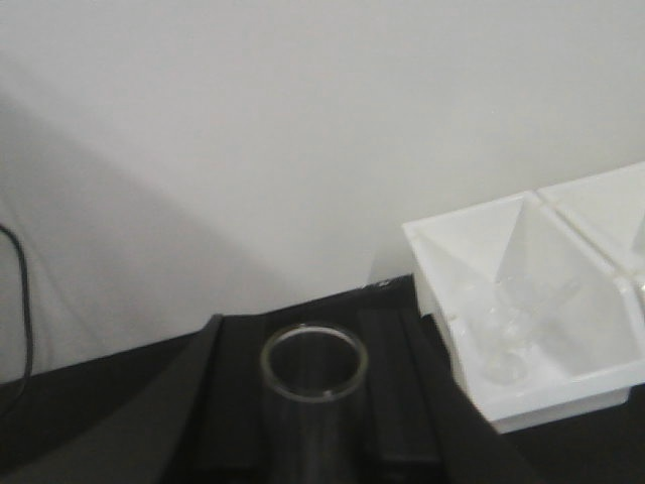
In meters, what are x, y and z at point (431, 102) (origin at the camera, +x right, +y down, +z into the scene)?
(0.133, -0.140, 0.584)

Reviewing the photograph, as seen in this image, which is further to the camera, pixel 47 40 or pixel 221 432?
pixel 47 40

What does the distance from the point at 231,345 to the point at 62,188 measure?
57.1 centimetres

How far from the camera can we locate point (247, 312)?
69.9 centimetres

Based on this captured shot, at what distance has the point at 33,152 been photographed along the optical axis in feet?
1.880

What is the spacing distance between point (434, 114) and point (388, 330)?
0.515 m

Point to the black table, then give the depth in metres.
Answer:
[90,402], 0.639 metres

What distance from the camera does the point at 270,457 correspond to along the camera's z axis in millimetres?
79

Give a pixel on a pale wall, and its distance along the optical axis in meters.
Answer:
[303,120], 0.582 meters

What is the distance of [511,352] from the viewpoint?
1.626 ft

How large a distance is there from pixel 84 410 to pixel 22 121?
360mm

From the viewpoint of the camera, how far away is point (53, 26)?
0.516 meters

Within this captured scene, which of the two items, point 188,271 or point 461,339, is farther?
point 188,271

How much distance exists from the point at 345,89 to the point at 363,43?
0.052 meters

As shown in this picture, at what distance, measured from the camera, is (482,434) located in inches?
3.16

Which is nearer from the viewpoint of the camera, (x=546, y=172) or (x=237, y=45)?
(x=237, y=45)

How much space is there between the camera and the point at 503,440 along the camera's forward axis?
0.259 feet

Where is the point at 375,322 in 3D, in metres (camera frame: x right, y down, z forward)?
(0.014, 0.024, 0.118)

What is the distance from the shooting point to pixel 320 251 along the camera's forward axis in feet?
2.184
